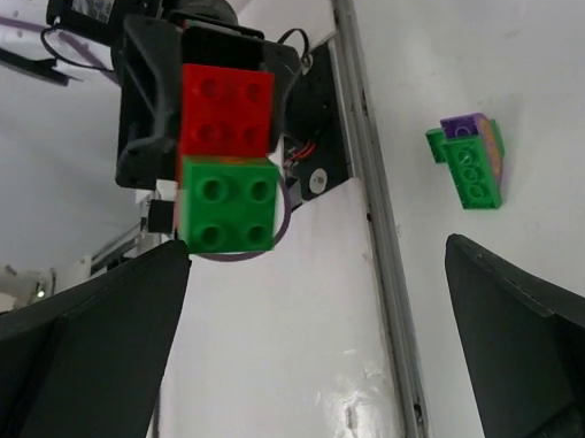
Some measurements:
(1) Which of the green brick at <471, 170> or the green lego at <229, 193> would a ball rolled straight from the camera at constant speed take longer to hit, if aimed at each in turn?
A) the green lego B) the green brick
Solution: B) the green brick
(2) If the centre marker had to be moved to sit on the green brick at <471, 170>, should the marker go right or left?
A) right B) left
Solution: A) right
(3) A robot must accept the correct claim about distance to the camera. Which does it accept: the green brick at <471, 170> is nearer or the green lego at <229, 193> is nearer?
A) the green brick is nearer B) the green lego is nearer
Solution: B) the green lego is nearer
(4) To make the green lego at <229, 193> bump the green brick at <471, 170> by a sideways shove, should the shove go rightward or leftward, as the camera sees it?
A) rightward B) leftward
Solution: A) rightward
